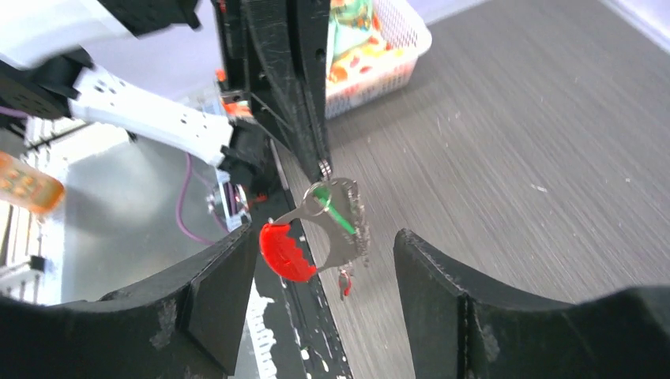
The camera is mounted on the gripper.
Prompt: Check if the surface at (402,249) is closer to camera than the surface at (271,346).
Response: yes

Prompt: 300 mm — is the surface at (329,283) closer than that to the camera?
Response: no

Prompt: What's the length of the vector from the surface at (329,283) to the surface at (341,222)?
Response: 328 mm

